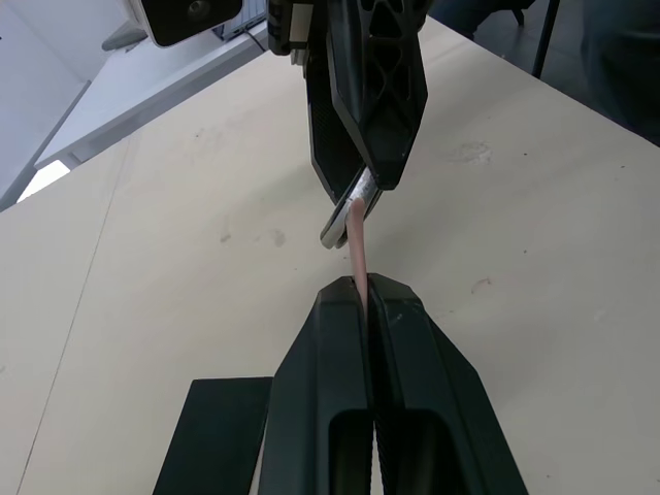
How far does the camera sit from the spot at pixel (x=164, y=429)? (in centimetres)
Close to 22.7 cm.
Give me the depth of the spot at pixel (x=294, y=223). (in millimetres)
I'd estimate 297 mm.
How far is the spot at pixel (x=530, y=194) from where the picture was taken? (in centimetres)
The depth is 22.0 cm.
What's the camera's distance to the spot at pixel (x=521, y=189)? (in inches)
Estimated at 8.8 in.
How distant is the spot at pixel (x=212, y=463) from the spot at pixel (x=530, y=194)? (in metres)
Roughly 0.214 m in a straight line.
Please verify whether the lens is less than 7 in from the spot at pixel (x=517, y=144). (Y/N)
N.
